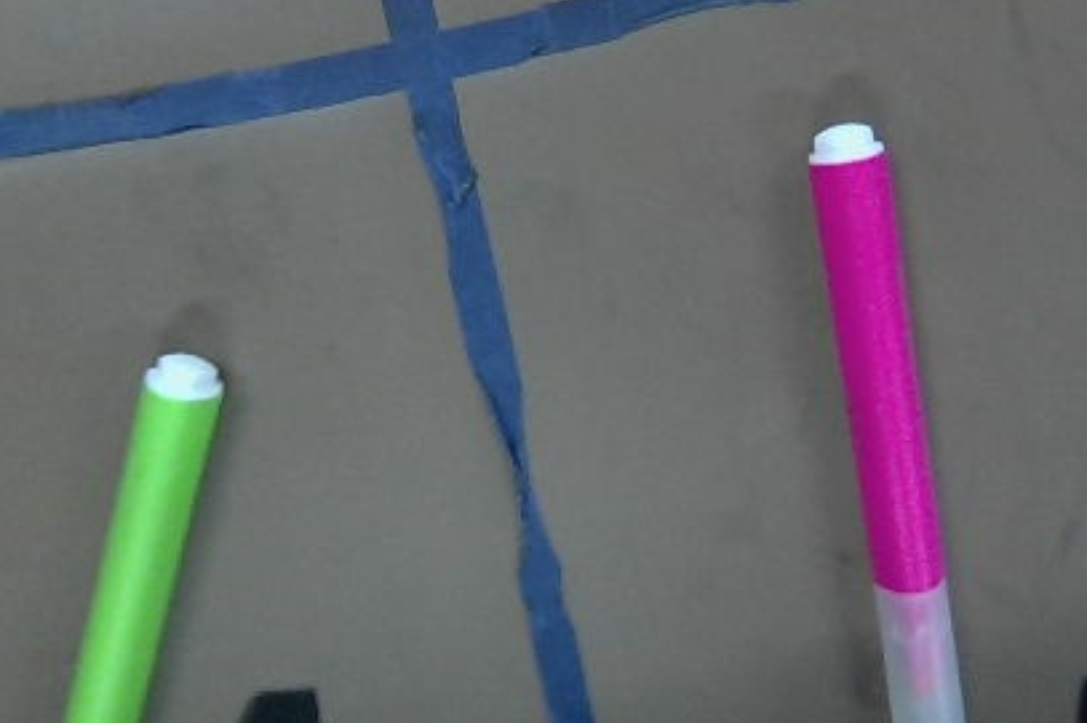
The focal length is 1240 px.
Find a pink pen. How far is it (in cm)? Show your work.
Position in the image: (847, 164)
Opposite edges: (853, 443), (924, 433)
Apparent size = sqrt((924 - 853)^2 + (443 - 433)^2) = 72 px
Actual size: about 1.5 cm
Distance from the camera = focal length * actual size / apparent size = 1240 * 1.5 / 72 = 25.8 cm
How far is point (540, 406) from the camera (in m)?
0.264
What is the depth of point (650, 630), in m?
0.273
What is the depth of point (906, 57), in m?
0.252
